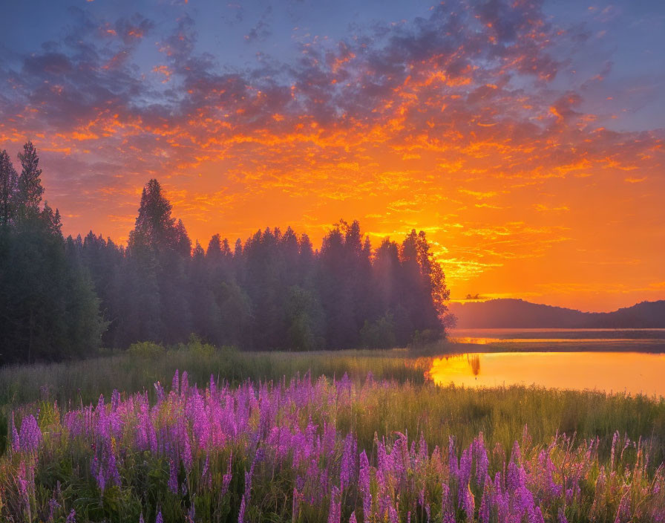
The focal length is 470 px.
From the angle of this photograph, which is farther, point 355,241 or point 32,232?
point 355,241

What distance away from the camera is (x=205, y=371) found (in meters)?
16.1

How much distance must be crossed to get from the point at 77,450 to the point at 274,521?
2392 millimetres

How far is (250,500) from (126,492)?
1.00m

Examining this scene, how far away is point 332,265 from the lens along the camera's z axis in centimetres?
6309

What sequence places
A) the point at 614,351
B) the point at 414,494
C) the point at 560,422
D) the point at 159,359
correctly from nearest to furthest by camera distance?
the point at 414,494
the point at 560,422
the point at 159,359
the point at 614,351

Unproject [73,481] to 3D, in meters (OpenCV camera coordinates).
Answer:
(-2.33, 1.98, 4.22)

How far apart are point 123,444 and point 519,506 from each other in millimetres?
3714

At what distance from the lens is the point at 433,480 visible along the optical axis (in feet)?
13.8

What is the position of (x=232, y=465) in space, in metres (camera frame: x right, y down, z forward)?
(-0.95, 1.94, 4.48)

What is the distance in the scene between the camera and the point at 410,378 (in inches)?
770

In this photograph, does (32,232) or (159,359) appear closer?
(159,359)

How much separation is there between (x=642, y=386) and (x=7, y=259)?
32.5 m

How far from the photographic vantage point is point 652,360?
34.8 m

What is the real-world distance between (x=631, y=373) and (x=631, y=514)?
26949 mm

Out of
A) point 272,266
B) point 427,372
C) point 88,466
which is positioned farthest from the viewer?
point 272,266

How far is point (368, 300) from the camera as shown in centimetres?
6181

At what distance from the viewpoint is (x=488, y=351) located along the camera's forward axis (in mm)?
51031

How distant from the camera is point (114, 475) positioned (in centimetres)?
392

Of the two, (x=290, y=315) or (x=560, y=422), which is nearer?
(x=560, y=422)

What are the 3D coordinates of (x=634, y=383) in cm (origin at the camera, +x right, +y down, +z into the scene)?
(1381, 559, 2147)

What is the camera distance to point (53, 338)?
1105 inches

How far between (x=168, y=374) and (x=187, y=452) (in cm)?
1189
